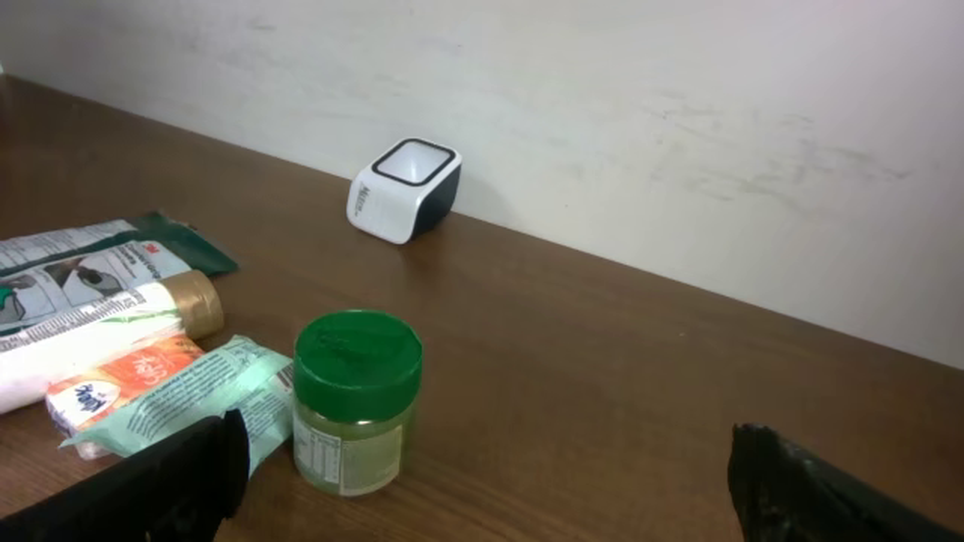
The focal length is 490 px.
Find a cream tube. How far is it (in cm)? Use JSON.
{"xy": [98, 331], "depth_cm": 28.8}
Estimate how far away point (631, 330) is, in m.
0.484
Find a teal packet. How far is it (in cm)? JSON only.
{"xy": [238, 377], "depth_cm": 28.1}
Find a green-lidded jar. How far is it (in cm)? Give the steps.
Position in the image: (356, 347)
Edges: (357, 310), (357, 494)
Span in the image = 494 - 310 = 184 px
Physical span ≈ 10.0 cm
Distance = focal length × physical span / span in the image = 490 × 10.0 / 184 = 26.6 cm
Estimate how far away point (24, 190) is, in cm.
49.8
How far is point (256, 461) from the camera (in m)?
0.263
